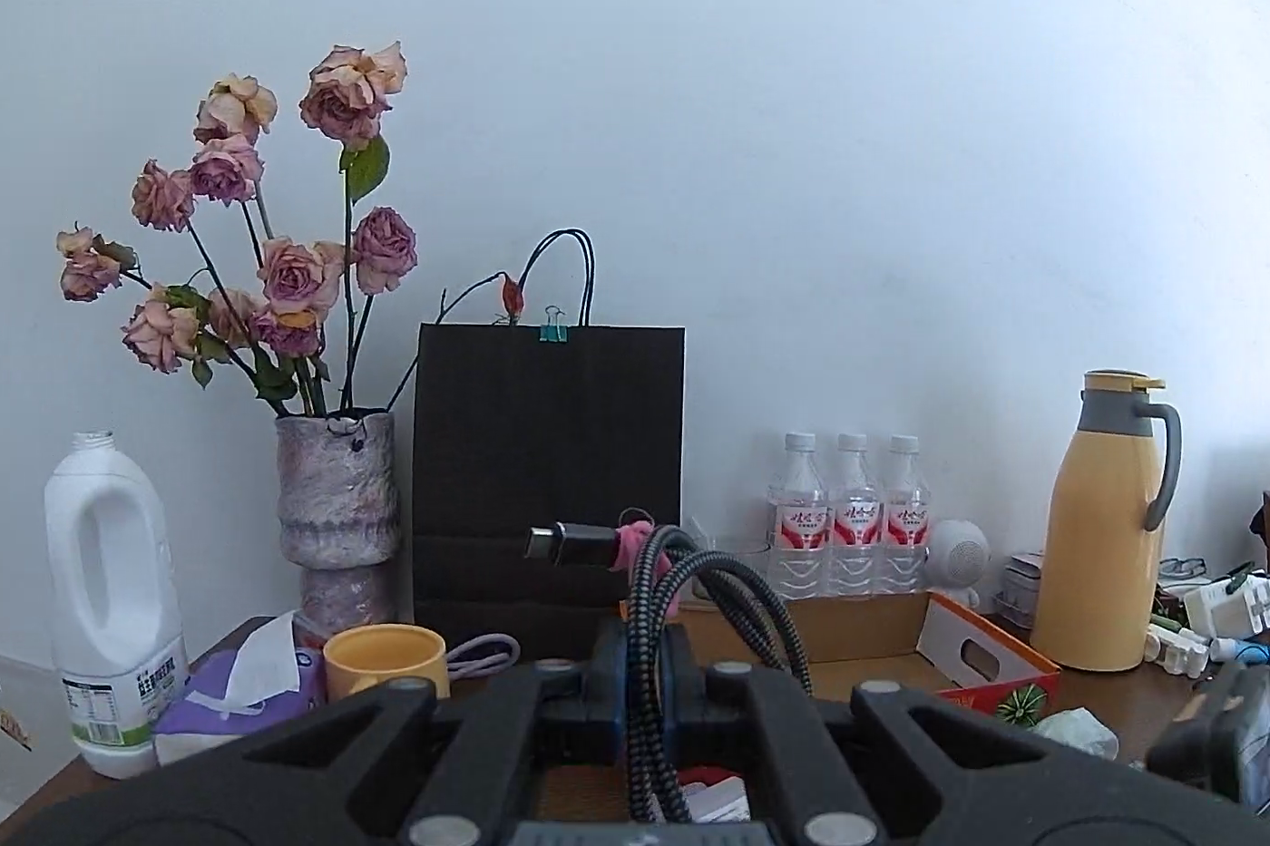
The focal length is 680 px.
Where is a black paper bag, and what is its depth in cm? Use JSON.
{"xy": [530, 429], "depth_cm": 62.3}
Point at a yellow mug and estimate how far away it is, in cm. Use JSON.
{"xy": [354, 649], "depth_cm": 49.0}
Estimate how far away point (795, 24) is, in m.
0.69
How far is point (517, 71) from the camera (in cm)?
67.6
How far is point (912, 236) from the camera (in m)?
0.74
